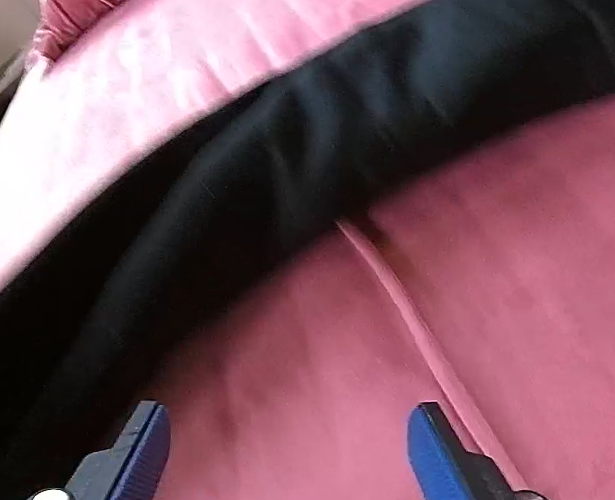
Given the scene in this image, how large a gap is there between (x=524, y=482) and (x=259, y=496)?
0.11m

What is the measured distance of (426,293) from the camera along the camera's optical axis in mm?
204

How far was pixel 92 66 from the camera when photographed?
61.1 centimetres

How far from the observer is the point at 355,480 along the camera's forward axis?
0.563 ft

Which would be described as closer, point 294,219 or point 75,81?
point 294,219

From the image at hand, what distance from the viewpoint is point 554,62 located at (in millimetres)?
212

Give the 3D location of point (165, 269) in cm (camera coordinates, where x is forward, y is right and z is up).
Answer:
(23.6, -7.3, -1.0)

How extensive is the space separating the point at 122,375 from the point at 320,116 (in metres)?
0.17

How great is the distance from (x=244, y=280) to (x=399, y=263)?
0.08 meters

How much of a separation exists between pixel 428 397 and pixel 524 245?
0.265 ft

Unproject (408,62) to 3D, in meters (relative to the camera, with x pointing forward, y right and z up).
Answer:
(0.242, 0.056, 0.105)

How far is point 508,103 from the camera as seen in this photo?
21.8 centimetres

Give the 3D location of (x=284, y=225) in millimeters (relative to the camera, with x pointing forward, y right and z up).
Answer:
(240, -12, 12)

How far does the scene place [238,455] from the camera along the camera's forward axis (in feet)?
0.65

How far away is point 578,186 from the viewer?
0.20 metres

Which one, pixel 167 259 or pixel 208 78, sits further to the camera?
pixel 208 78

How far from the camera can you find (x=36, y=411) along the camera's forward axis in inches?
7.99

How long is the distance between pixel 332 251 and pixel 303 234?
0.059 feet

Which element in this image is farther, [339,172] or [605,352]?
[339,172]

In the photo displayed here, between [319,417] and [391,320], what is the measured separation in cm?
5.3

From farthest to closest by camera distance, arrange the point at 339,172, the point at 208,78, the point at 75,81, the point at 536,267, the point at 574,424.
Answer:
the point at 75,81, the point at 208,78, the point at 339,172, the point at 536,267, the point at 574,424

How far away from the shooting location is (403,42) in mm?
254

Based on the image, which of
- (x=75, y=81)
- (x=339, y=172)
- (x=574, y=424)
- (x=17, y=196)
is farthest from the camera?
(x=75, y=81)
